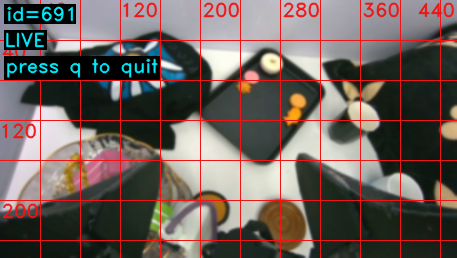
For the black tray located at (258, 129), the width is 24.4 cm.
